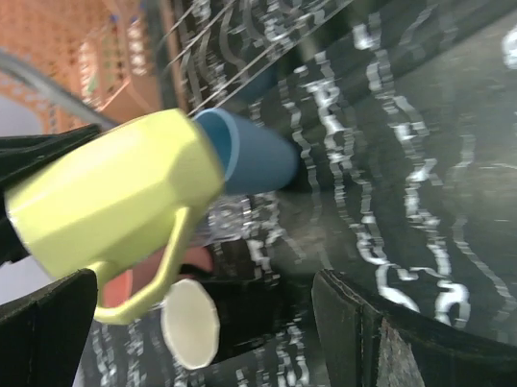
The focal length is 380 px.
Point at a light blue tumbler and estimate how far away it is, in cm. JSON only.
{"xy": [254, 153], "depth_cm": 33.4}
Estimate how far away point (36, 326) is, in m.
0.098
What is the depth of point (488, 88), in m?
0.272
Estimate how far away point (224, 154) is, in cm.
39.5
